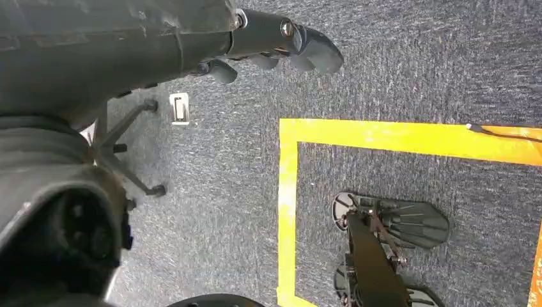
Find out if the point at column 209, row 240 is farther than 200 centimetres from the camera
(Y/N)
N
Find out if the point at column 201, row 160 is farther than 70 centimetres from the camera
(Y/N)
Y
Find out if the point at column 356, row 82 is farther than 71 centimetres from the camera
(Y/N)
N
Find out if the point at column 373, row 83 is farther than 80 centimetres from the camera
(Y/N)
N
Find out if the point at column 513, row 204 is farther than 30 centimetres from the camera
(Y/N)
Y
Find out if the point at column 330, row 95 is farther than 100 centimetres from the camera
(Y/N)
N
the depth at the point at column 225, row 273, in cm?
91 centimetres
